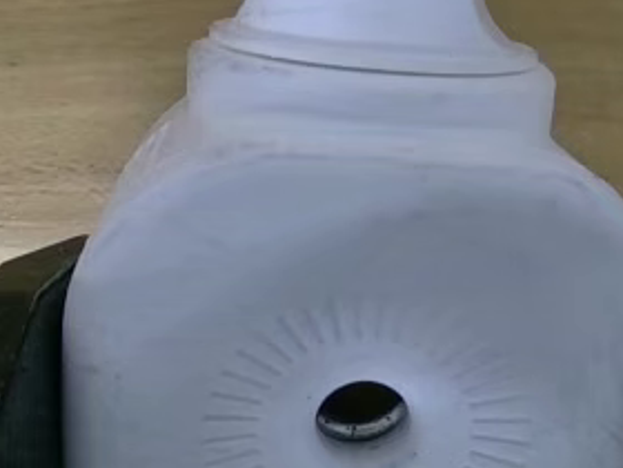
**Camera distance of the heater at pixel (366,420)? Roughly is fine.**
8 cm.

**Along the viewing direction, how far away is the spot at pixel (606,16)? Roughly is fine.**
11 cm.

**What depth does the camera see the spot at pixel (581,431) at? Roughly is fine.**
8 cm.

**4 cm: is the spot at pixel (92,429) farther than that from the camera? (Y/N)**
Y.

